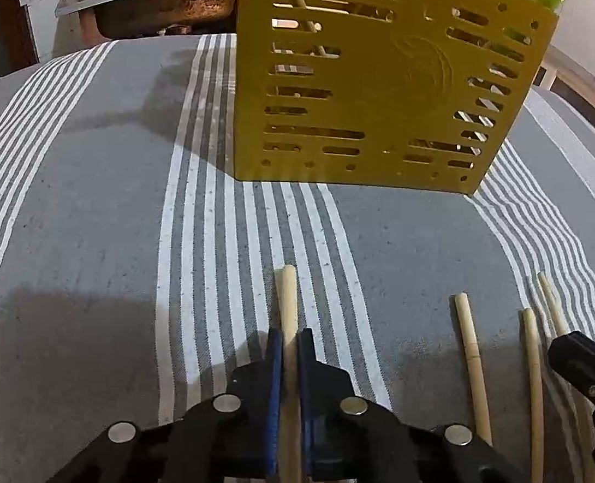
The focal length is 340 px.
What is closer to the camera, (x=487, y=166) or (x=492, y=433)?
(x=492, y=433)

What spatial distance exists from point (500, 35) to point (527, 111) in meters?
0.263

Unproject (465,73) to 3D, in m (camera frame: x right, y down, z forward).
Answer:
(0.080, -0.081, 0.132)

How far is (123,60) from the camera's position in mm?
249

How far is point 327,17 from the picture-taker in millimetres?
112

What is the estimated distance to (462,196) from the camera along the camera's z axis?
0.631ft

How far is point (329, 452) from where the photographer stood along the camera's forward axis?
0.198 ft

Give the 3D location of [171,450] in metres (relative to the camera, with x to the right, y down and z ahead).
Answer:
(-0.025, 0.041, 0.053)

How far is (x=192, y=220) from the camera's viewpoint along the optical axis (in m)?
0.155

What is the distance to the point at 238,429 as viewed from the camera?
0.217 feet

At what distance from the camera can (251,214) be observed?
0.162m

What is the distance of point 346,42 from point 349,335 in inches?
4.71

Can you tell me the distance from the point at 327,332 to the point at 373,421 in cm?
6.3

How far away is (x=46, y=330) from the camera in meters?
0.110

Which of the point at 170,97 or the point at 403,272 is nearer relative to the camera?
the point at 403,272

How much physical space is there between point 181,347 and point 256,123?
0.104 meters

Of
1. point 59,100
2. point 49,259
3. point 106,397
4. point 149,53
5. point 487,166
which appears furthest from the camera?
point 149,53

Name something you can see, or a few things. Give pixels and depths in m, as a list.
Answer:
- sink (159, 7): 0.723 m
- yellow slotted utensil holder (376, 90): 0.141 m
